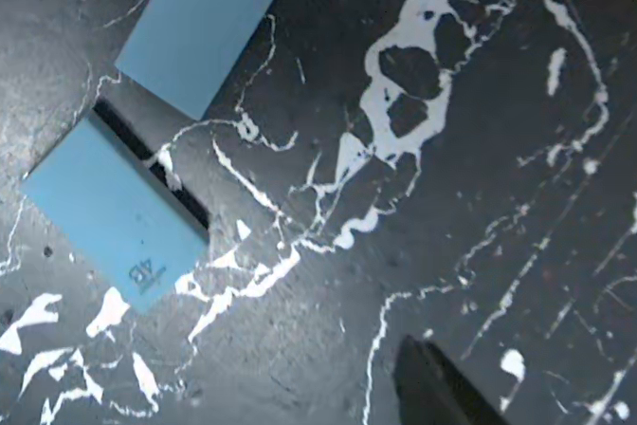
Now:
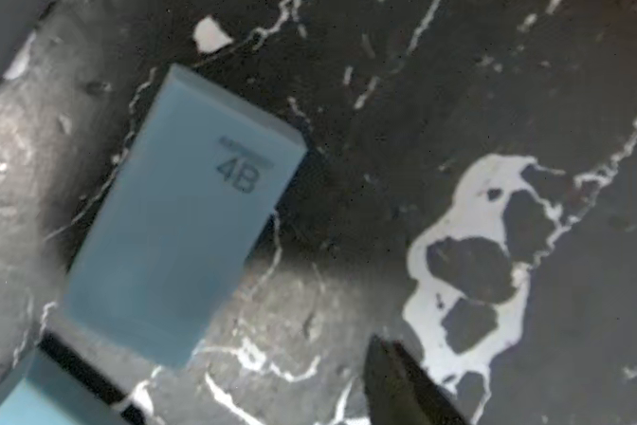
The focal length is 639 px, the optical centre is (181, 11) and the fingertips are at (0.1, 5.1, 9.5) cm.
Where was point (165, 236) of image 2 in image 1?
[192, 21]
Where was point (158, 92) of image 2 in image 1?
out of view
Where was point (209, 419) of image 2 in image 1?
[213, 178]
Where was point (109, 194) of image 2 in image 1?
out of view
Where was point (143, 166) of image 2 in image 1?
out of view
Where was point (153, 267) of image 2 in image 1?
[184, 37]
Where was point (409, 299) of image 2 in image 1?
[365, 91]
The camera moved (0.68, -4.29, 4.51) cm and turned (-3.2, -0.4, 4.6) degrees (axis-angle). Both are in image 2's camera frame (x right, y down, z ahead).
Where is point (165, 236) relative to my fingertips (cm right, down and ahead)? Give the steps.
Match in image 1: (192, 21)
Lens distortion: small
Corrected for the turn = (192, 21) rotated by (3.2, 0.4, -4.6) degrees = (196, -16)
Disparity in y = -16 - 236 = -252 px
Pixels from centre = -16 - 11 = -27 px
Depth = (focal length * move down - pixels from centre * move ahead) / disparity = (639 * (-4.29) - (-27) * 4.51) / (-252) = (-2741.31 - (-121.77)) / (-252) = -2619.54 / (-252) = 10.4 cm
Right of the camera: about -0.2 cm
Down from the camera: about 3.4 cm
Offset = (right, down, depth) - fingertips = (-0.2, 3.4, 10.4) - (0.1, 5.1, 9.5) = (-0.3, -1.7, 0.9) cm
Between the fingers? no
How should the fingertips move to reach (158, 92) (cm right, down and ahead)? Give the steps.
Match in image 1: out of view, so can't triangulate
Depth: about 11.1 cm
Right of the camera = (x - centre x) * depth / focal length = (158 - 181) * 11.1 / 639 = -0.4 cm
Down from the camera = (y - centre y) * depth / focal length = (92 - 11) * 11.1 / 639 = 1.4 cm
Offset = (right, down, depth) - fingertips = (-0.4, 1.4, 11.1) - (0.1, 5.1, 9.5) = (-0.5, -3.7, 1.6) cm
Between the fingers? no
